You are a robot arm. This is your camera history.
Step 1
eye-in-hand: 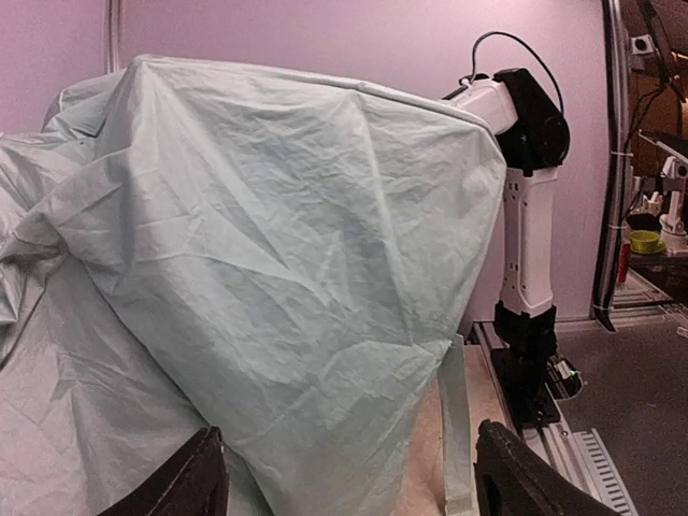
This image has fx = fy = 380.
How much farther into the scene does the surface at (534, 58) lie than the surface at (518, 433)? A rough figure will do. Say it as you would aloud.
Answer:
One hundred twenty-nine millimetres.
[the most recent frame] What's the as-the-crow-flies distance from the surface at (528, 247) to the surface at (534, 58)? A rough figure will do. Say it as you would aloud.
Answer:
Four hundred four millimetres.
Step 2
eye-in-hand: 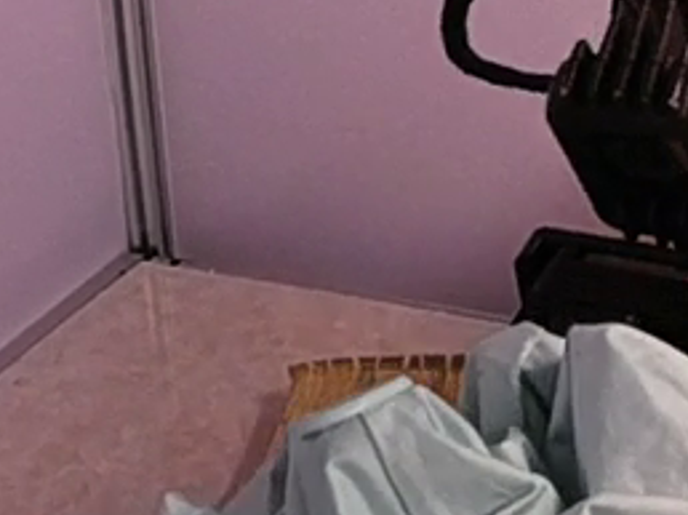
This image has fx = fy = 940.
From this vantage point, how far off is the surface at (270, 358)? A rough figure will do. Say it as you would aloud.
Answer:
Six hundred fifty-nine millimetres.
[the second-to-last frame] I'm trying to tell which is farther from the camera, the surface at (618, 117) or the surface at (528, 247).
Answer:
The surface at (618, 117).
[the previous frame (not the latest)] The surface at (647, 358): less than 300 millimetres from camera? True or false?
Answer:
False.
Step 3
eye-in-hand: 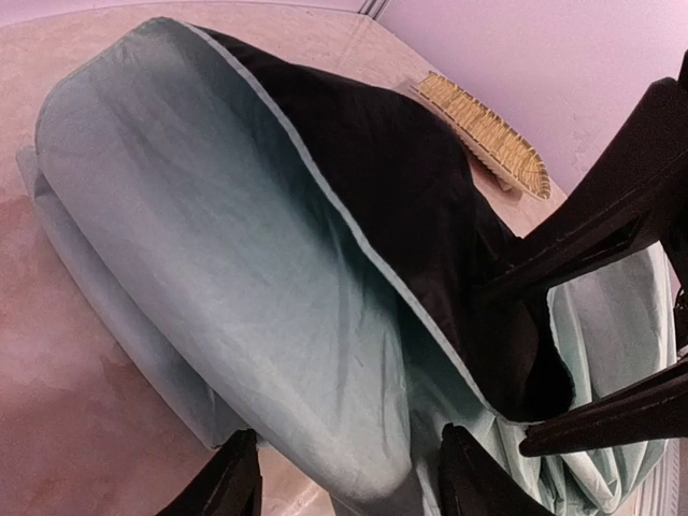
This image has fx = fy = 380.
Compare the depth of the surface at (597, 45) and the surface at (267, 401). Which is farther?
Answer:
The surface at (597, 45).
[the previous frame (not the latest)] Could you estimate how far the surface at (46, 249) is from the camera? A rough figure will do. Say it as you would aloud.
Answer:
Seven hundred forty-six millimetres.
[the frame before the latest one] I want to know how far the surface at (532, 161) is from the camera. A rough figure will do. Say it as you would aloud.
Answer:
Seven hundred thirty-six millimetres.
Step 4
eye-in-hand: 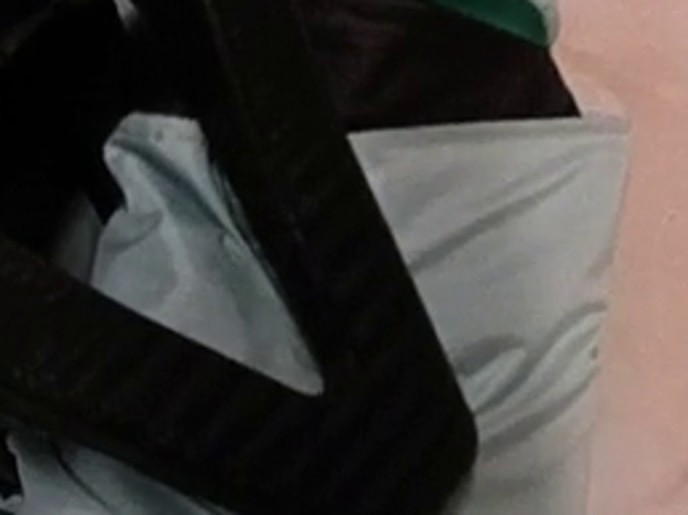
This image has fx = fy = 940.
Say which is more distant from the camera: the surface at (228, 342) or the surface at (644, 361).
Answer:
The surface at (644, 361).
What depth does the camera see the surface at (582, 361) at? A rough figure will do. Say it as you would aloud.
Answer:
One hundred four millimetres.
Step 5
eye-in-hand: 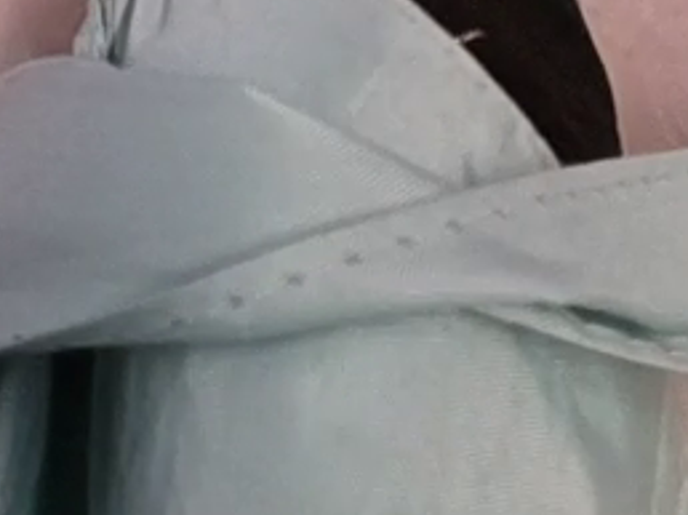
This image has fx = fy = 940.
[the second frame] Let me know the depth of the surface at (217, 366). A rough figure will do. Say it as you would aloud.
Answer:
Six hundred fifty millimetres.
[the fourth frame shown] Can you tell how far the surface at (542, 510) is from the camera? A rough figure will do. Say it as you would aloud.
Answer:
Ninety-seven millimetres.
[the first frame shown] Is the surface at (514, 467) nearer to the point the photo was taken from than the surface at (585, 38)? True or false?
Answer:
True.
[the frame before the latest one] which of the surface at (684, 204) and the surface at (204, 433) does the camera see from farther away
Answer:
The surface at (684, 204).
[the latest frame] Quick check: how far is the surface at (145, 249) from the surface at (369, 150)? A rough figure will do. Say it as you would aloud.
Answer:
Seventeen millimetres.
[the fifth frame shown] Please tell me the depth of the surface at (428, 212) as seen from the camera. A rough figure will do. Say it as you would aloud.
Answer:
Sixty-three millimetres.
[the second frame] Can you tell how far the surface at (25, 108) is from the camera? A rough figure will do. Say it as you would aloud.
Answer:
Six hundred ninety-nine millimetres.
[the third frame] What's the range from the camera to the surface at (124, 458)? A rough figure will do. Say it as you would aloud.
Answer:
One hundred fourteen millimetres.
